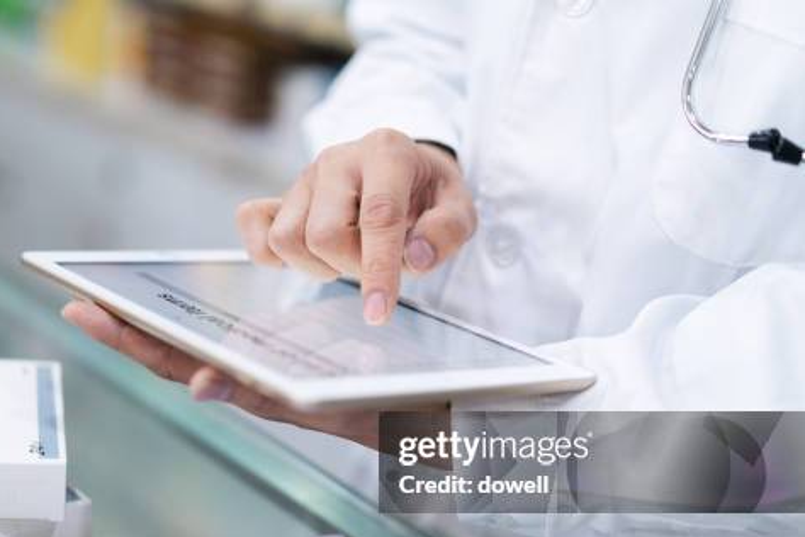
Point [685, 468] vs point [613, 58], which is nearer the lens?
Point [685, 468].

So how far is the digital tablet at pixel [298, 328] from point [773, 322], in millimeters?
Around 198 mm.

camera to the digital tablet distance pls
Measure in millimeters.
Around 749 mm.

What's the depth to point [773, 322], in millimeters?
Around 744 mm.

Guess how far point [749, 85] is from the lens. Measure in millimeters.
Around 810 mm.

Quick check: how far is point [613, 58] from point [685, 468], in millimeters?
Around 223 mm.

